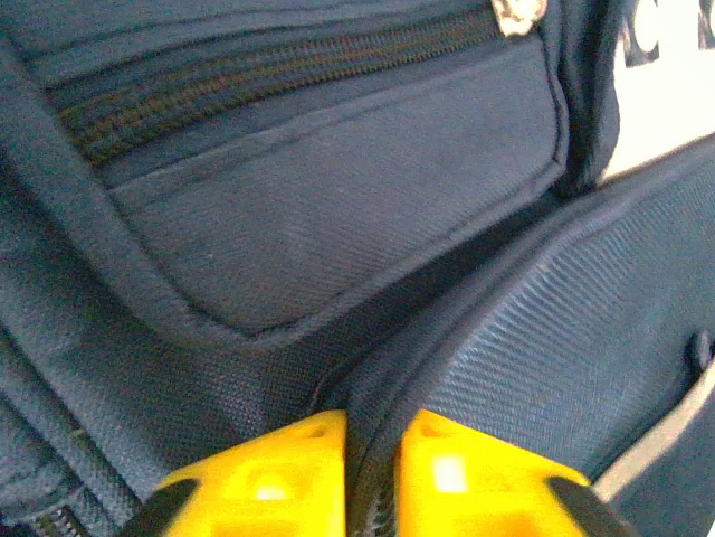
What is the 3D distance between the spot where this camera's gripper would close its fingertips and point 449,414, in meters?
0.02

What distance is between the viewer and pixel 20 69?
0.06 metres

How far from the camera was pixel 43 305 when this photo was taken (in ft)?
0.23

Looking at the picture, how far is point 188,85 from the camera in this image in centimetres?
7.3

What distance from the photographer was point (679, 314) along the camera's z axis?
0.16 meters

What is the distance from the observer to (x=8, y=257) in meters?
0.07

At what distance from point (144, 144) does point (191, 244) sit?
0.02 m

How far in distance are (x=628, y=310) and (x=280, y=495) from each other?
123 mm

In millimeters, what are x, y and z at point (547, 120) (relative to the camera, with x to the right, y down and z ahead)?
(50, -40, 118)

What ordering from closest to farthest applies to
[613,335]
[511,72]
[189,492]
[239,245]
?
[189,492]
[239,245]
[511,72]
[613,335]

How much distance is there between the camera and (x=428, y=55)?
0.10 m

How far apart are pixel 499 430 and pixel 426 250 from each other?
5.2 centimetres

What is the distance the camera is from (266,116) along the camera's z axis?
8.0 centimetres

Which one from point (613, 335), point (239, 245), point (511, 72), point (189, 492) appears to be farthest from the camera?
point (613, 335)

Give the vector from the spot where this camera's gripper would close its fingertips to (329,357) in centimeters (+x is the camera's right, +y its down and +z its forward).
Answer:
(-0.9, -1.5, 0.4)

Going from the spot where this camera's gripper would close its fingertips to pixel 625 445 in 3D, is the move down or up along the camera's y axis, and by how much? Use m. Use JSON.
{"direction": "down", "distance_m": 0.030}

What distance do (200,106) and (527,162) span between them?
82 millimetres

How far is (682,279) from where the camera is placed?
0.514 feet

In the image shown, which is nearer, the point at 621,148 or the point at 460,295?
the point at 460,295

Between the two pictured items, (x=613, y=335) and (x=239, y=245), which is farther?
(x=613, y=335)

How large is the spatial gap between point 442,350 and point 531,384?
0.04m

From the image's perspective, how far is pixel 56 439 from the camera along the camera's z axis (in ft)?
0.25

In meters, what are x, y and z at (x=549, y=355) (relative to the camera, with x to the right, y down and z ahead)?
(0.051, 0.023, 0.119)

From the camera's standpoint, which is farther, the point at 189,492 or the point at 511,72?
the point at 511,72

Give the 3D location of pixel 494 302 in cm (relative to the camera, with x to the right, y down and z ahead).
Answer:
(3.0, 0.8, 10.0)

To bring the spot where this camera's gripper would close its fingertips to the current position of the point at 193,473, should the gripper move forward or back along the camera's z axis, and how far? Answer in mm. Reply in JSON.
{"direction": "back", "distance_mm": 28}

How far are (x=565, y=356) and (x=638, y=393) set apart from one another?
57mm
